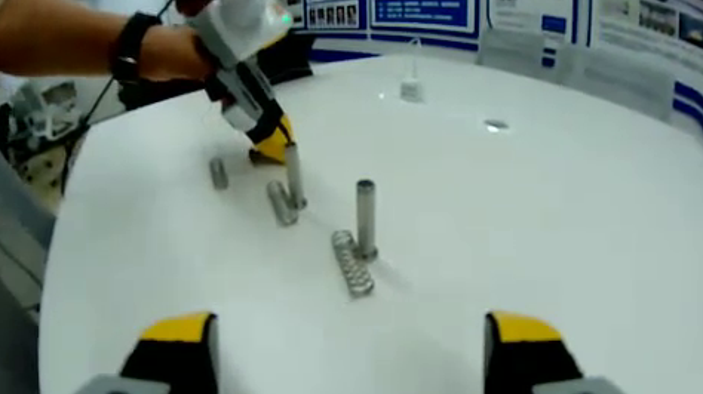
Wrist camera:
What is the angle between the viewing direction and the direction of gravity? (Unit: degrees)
Around 57 degrees
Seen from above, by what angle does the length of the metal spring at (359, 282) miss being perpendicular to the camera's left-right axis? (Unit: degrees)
Around 17 degrees
